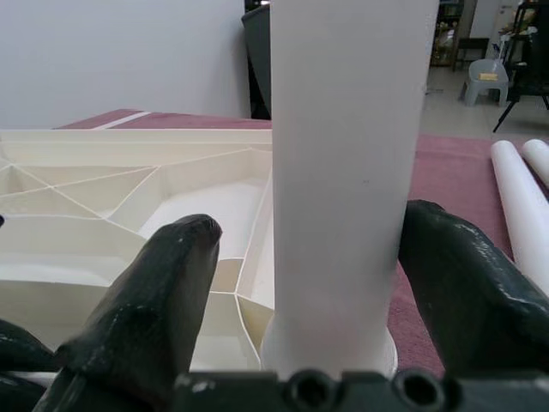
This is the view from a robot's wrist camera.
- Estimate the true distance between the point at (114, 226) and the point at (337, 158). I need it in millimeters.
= 179
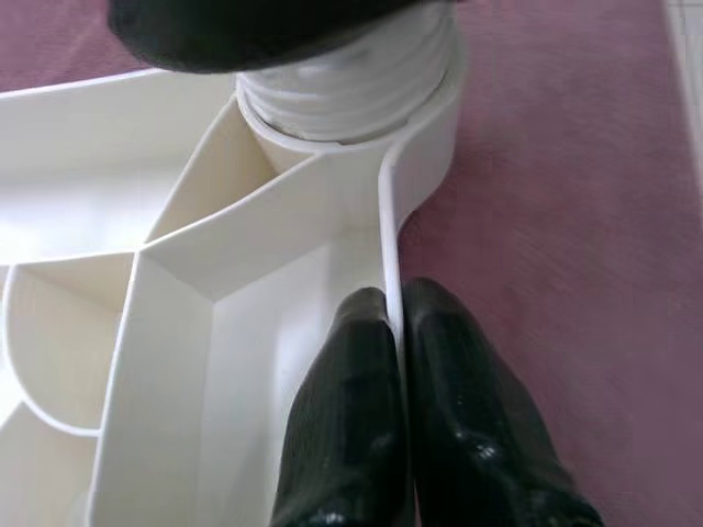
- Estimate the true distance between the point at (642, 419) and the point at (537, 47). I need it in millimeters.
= 130
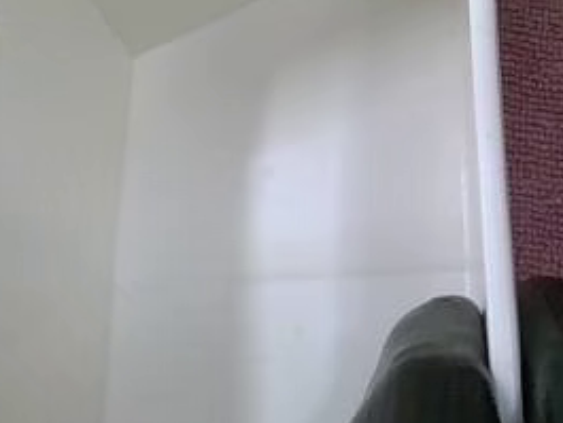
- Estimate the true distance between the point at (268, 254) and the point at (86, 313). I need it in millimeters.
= 29
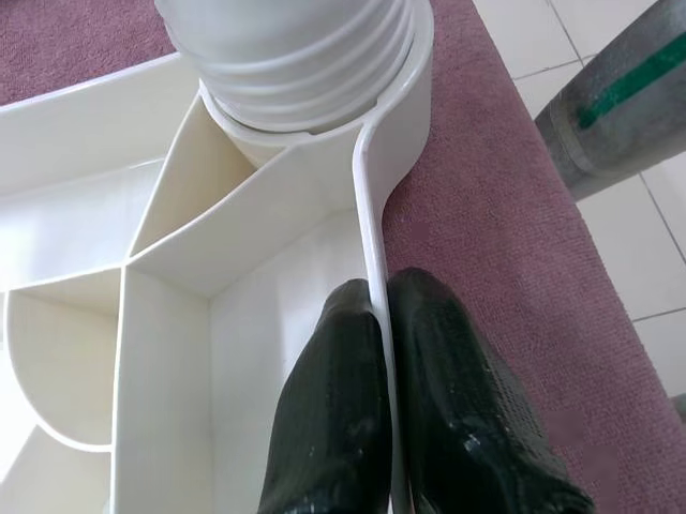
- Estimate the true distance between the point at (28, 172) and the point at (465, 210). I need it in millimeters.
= 199
